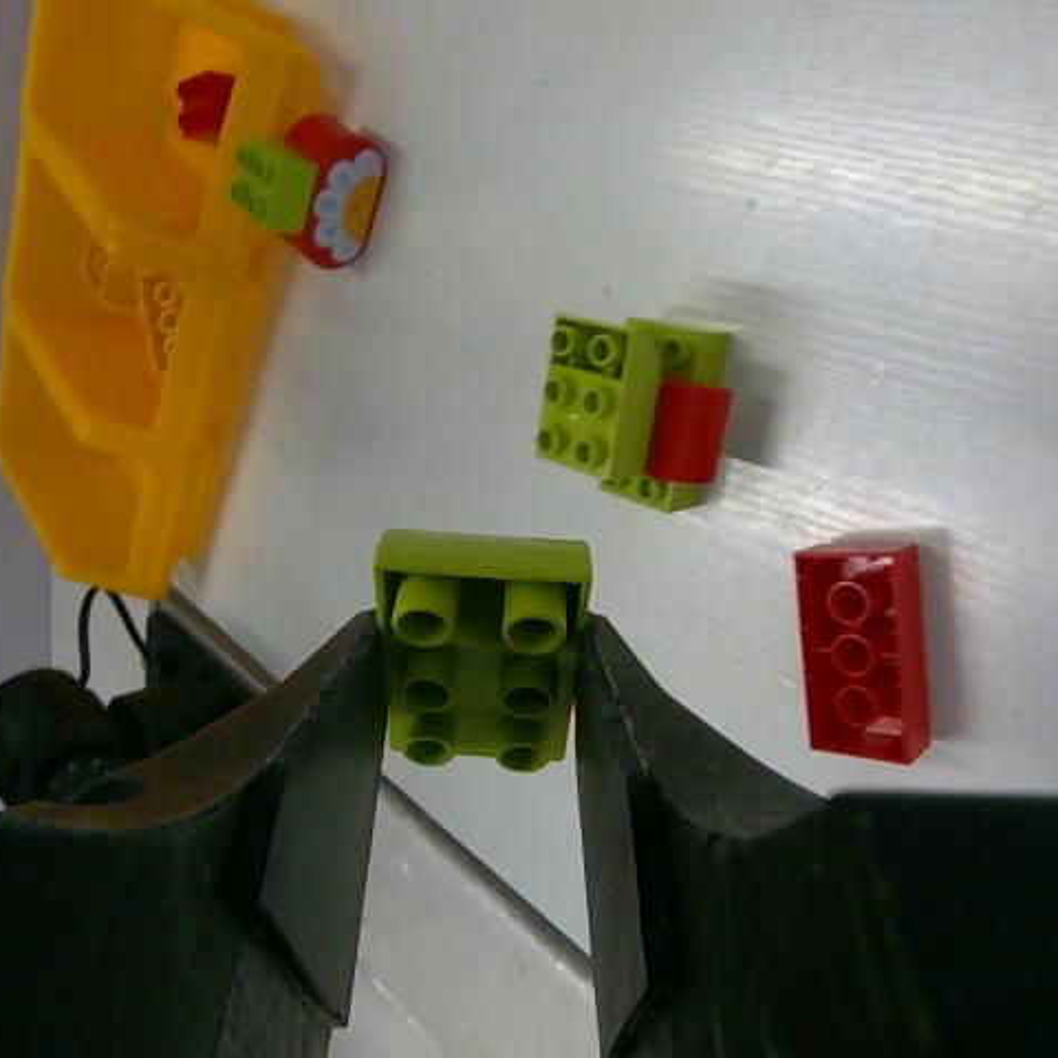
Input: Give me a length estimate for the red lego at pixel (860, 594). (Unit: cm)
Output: 6.4 cm
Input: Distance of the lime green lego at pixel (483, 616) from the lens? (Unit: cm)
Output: 13.4 cm
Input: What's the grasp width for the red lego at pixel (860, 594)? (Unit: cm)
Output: 3.5 cm
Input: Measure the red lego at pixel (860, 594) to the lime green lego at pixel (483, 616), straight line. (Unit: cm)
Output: 16.6 cm
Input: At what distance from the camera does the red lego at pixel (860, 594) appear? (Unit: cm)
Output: 25.9 cm
